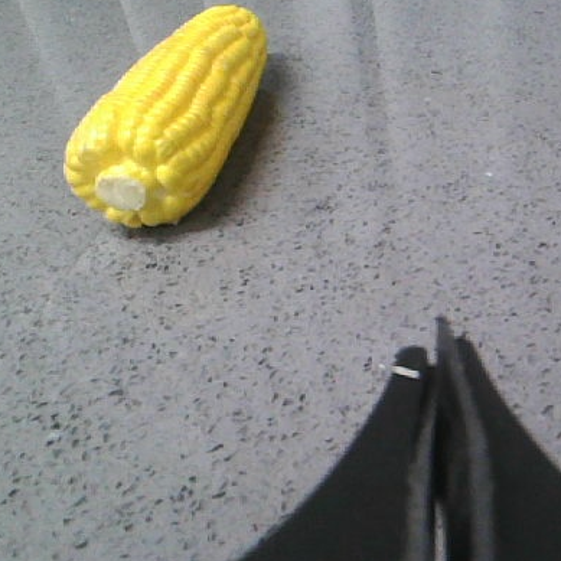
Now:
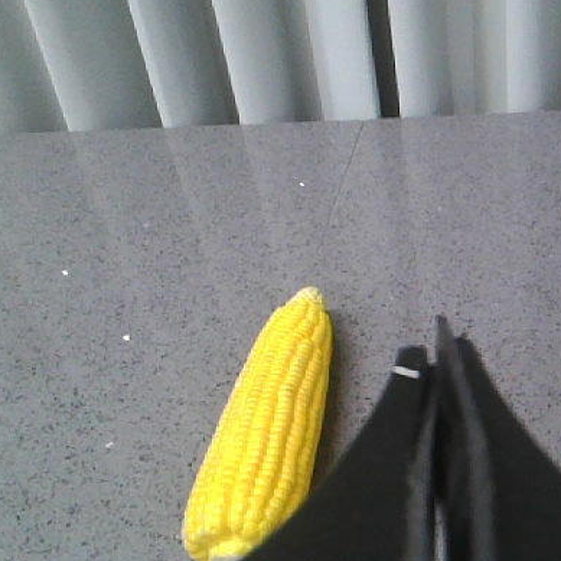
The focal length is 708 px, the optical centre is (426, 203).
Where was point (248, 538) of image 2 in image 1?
[143, 158]
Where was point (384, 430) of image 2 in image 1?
on the gripper
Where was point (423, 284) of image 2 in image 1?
[378, 31]
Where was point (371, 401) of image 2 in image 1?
[312, 109]
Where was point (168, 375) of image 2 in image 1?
[79, 101]
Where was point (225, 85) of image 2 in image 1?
out of view
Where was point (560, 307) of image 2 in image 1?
[532, 37]
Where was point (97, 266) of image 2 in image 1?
[13, 37]
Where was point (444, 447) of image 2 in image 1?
on the gripper
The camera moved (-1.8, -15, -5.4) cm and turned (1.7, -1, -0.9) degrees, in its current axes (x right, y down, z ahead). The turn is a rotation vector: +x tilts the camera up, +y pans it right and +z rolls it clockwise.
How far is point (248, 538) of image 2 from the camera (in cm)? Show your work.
Same point in image 1: (143, 158)
Lens distortion: small
With the camera's turn undone = (143, 158) rotated by (-1.7, 1, 0.9) degrees = (158, 175)
Shift in y = 175 - 538 = -363 px
Pixels from centre = 175 - 203 = -28 px
Depth = (focal length · move down - pixels from centre · move ahead) / shift = (708 · (-15) - (-28) · (-5.4)) / (-363) = (-10620 - 151.2) / (-363) = -10771.2 / (-363) = 29.7 cm
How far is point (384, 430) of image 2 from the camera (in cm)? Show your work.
Same point in image 1: it moves with the camera, so can't triangulate
Depth by eye ≈ 8.6 cm
